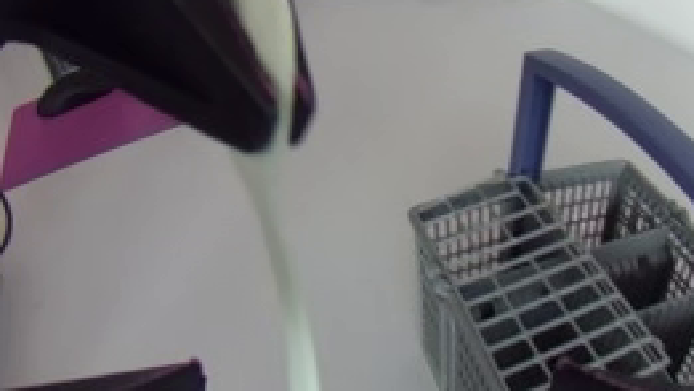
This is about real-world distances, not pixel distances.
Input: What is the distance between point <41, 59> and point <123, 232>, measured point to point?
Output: Around 24.5 inches.
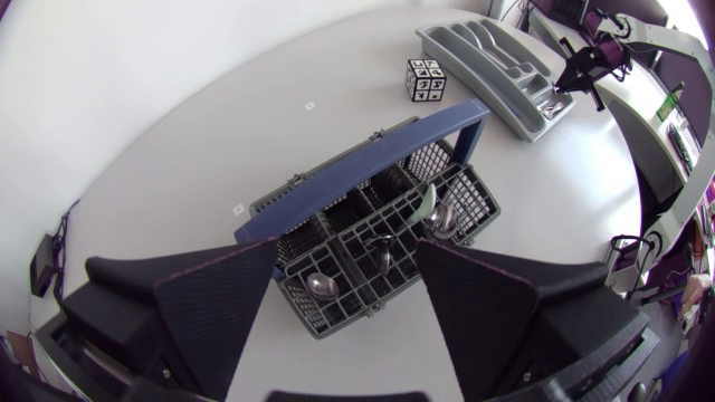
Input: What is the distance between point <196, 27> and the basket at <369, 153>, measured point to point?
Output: Around 22.2 inches.
